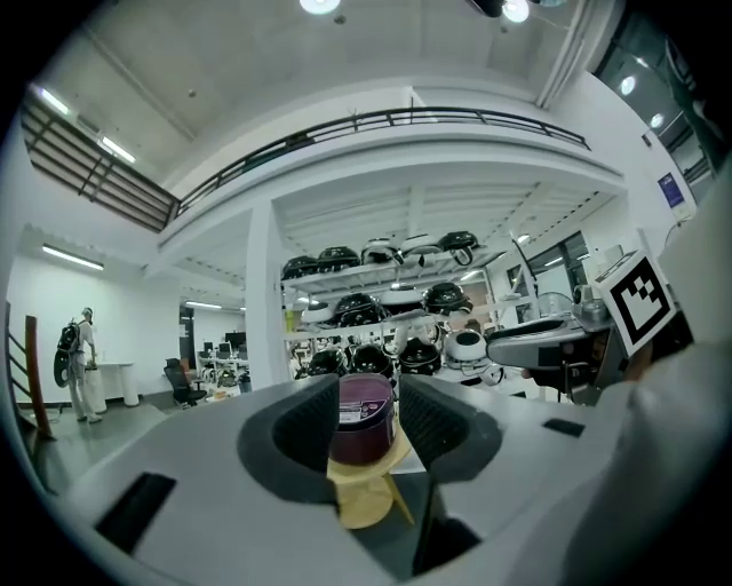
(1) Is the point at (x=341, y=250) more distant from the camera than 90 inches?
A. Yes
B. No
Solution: B. No
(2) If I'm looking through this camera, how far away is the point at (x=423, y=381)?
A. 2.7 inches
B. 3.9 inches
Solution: B. 3.9 inches
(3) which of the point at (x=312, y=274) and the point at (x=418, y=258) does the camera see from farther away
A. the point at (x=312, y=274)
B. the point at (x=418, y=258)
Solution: A. the point at (x=312, y=274)
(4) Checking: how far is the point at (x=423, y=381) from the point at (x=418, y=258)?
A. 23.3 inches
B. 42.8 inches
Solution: B. 42.8 inches
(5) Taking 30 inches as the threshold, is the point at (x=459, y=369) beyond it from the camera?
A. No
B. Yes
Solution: B. Yes
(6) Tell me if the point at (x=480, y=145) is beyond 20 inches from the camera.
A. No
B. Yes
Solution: B. Yes
